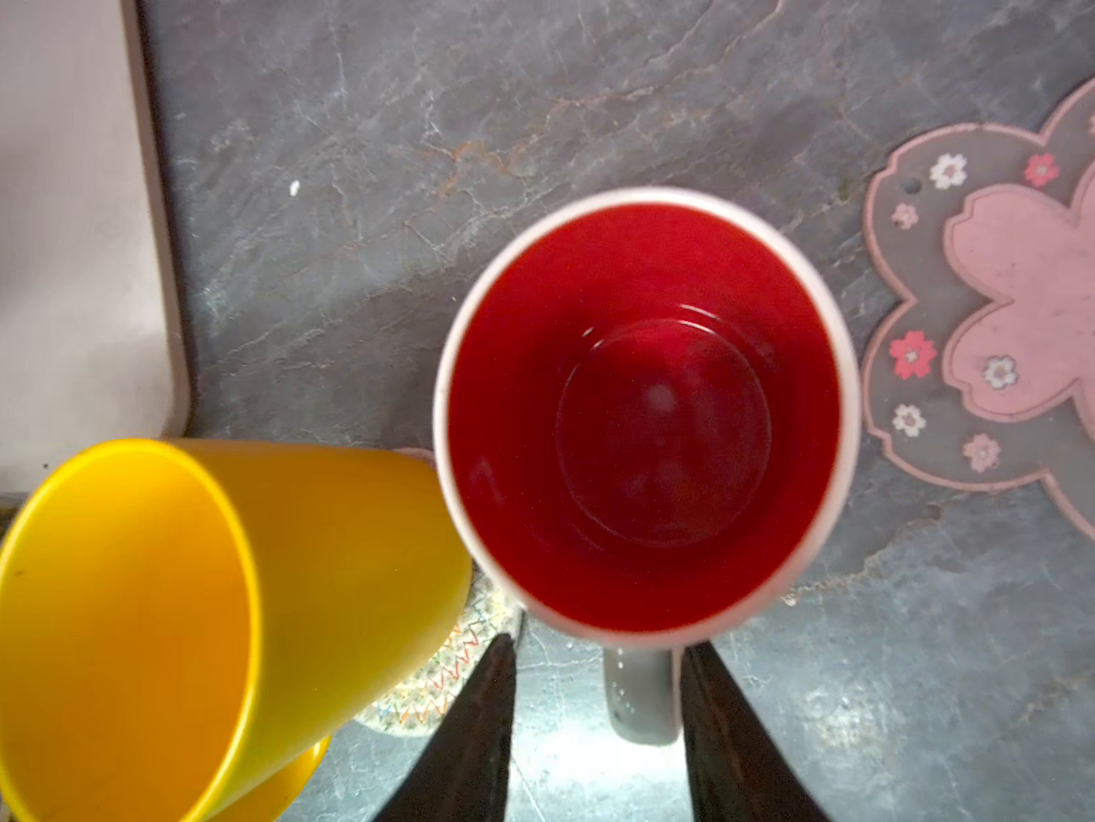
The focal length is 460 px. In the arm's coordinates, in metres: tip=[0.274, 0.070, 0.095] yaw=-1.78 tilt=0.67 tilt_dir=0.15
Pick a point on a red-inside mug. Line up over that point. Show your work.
Red-inside mug: pixel (647, 392)
Where the gripper would land: (645, 577)
Error right in the picture: about 0.004 m
Error up in the picture: about 0.064 m
Picture right, in the arm's axes = (cos(yaw), sin(yaw)) = (cos(-1.78), sin(-1.78)) = (-0.208, -0.978)
Picture up, in the arm's axes = (-sin(yaw), cos(yaw)) = (0.978, -0.208)
Move = error right * picture right + error up * picture up = 0.004 * (-0.208, -0.978) + 0.064 * (0.978, -0.208) = (0.062, -0.017) m
Target = tip + move = (0.274, 0.070) + (0.062, -0.017) = (0.336, 0.053) m
Distance to move = sqrt(0.062^2 + (-0.017)^2) = 0.064 m
Lined up before the move (within 0.02 m)? 0.064 >= 0.02, so no
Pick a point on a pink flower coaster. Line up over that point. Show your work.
Pink flower coaster: pixel (1062, 358)
Where the gripper would land: (645, 577)
Error right in the picture: about 0.138 m
Error up in the picture: about 0.071 m
Picture right, in the arm's axes = (cos(yaw), sin(yaw)) = (cos(-1.78), sin(-1.78)) = (-0.208, -0.978)
Picture up, in the arm's axes = (-sin(yaw), cos(yaw)) = (0.978, -0.208)
Move = error right * picture right + error up * picture up = 0.138 * (-0.208, -0.978) + 0.071 * (0.978, -0.208) = (0.041, -0.150) m
Target = tip + move = (0.274, 0.070) + (0.041, -0.150) = (0.315, -0.080) m
Distance to move = sqrt(0.041^2 + (-0.150)^2) = 0.156 m
Lined up before the move (within 0.02 m)? 0.156 >= 0.02, so no
